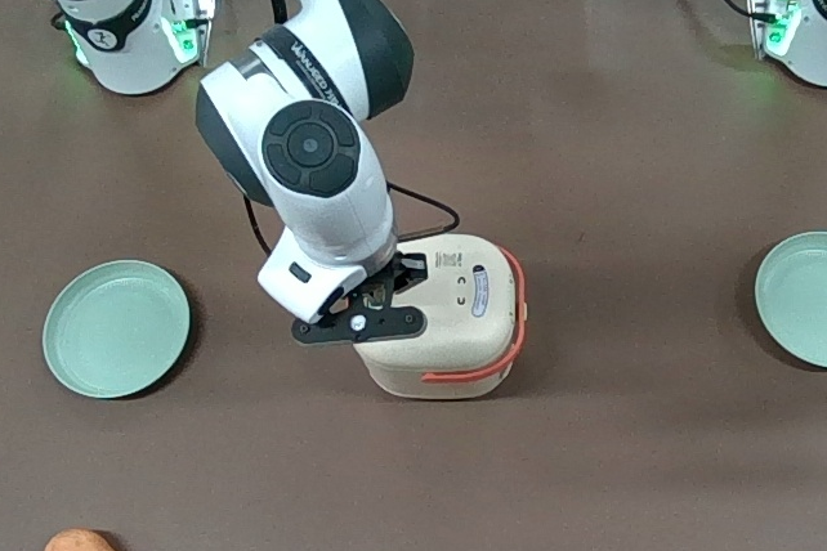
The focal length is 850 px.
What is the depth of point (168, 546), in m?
1.056
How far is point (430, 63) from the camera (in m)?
1.296
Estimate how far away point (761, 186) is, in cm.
121.8
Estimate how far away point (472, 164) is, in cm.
124.0
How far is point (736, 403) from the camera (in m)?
1.106
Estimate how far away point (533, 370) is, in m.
1.126
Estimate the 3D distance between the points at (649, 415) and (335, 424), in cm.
40.9
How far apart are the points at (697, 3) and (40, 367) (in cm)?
111.2
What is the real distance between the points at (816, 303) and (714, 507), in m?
0.319
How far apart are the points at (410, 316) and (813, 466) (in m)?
0.611
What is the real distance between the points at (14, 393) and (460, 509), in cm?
61.8
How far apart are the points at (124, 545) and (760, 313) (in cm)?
87.6
